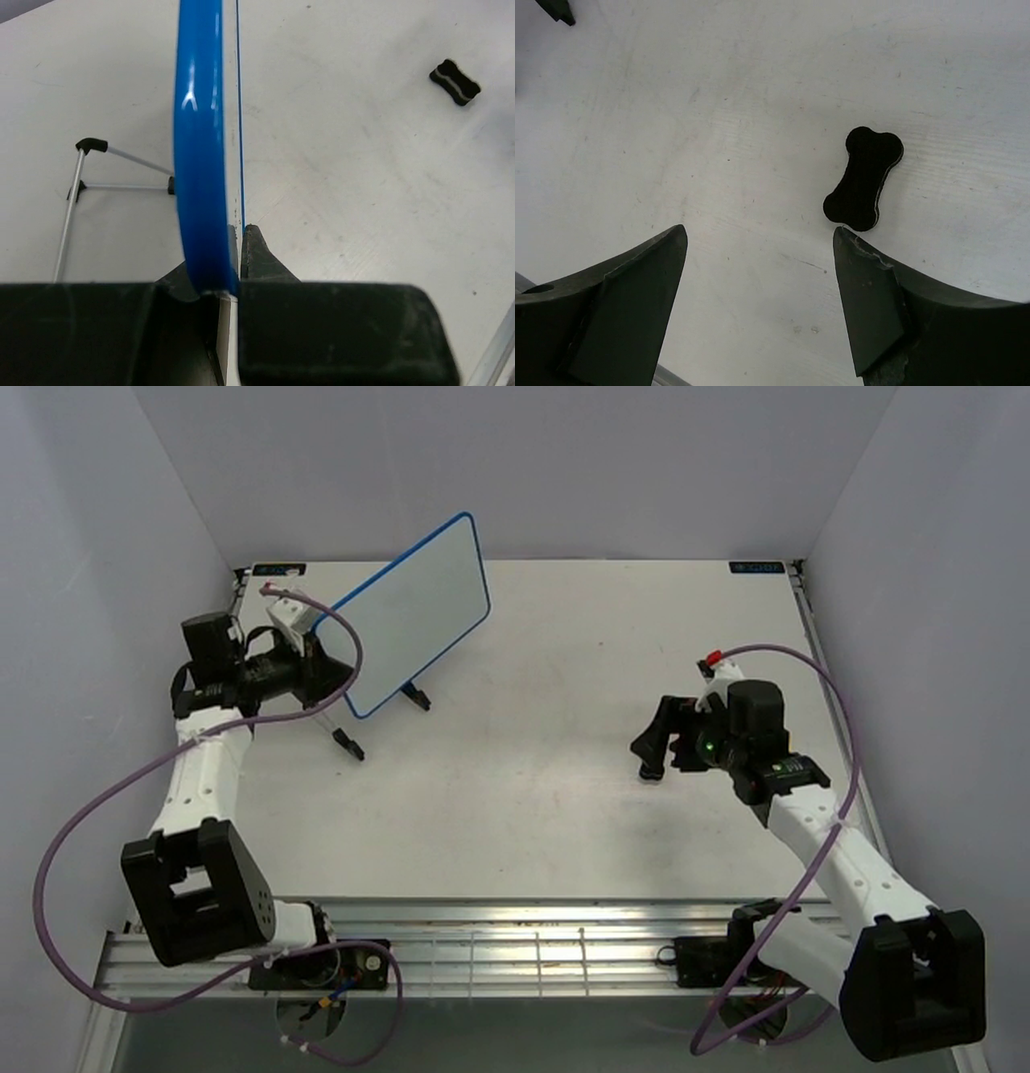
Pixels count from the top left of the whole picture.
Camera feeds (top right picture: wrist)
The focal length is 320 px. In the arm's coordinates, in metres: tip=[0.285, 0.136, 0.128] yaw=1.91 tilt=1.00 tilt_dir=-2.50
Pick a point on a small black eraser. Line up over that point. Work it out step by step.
Small black eraser: pixel (862, 180)
Going straight down, the gripper lands at: (823, 224)
Offset right in the picture ≈ 0.034 m
Offset up in the picture ≈ 0.034 m
Picture right, in the arm's axes = (cos(yaw), sin(yaw)) = (cos(1.91), sin(1.91)) = (-0.333, 0.943)
Picture up, in the arm's axes = (-sin(yaw), cos(yaw)) = (-0.943, -0.333)
Move = offset right × picture right + offset up × picture up = 0.034 × (-0.333, 0.943) + 0.034 × (-0.943, -0.333) = (-0.043, 0.021) m
Target = tip + move = (0.285, 0.136) + (-0.043, 0.021) = (0.242, 0.157) m
Distance to move = √((-0.043)² + 0.021²) = 0.048 m
Lined up before moving (within 0.02 m)? 0.048 ≥ 0.02, so no
